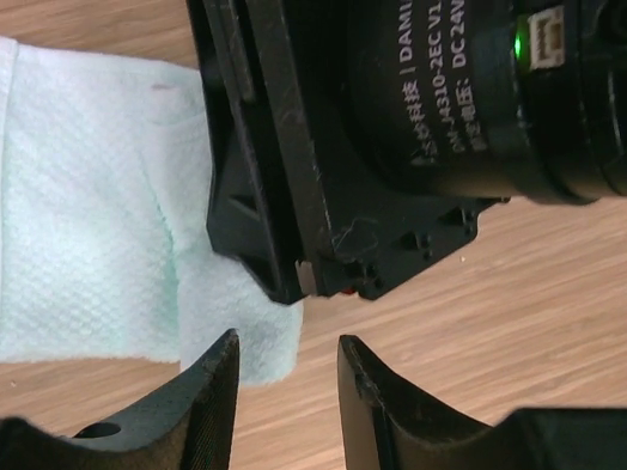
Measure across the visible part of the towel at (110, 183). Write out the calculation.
Physical size ≈ 12.8 cm
Endpoints: (98, 357), (119, 56)
Size in the image = √((119 - 98)² + (357 - 56)²) = 302 px
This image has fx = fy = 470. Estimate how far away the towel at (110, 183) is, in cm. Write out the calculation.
Distance from the camera = focal length × physical size / size in the image = 470 × 12.8 / 302 = 19.9 cm
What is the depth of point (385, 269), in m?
0.12
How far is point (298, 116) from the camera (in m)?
0.09
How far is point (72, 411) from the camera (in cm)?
21.9
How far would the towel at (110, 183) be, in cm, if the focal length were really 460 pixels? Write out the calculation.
Distance from the camera = focal length × physical size / size in the image = 460 × 12.8 / 302 = 19.5 cm
